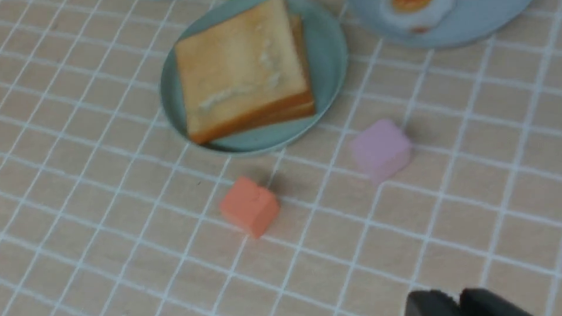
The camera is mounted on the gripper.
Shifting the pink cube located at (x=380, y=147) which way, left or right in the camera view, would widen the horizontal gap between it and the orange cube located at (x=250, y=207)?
Right
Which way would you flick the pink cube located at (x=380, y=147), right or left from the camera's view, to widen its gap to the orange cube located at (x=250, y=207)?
Right
